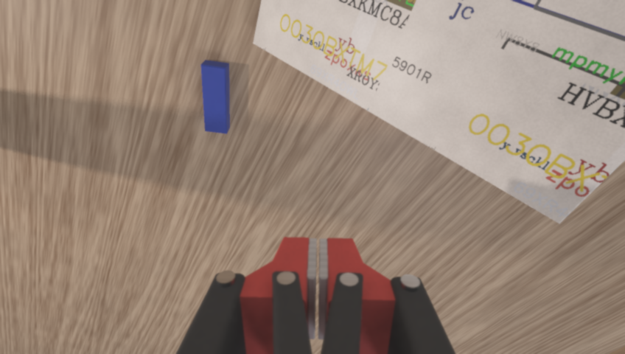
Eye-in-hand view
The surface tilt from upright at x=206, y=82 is 89 degrees.
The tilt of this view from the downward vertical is 35 degrees.
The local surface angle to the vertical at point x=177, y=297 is 90 degrees.
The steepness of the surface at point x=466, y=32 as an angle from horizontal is 39 degrees.
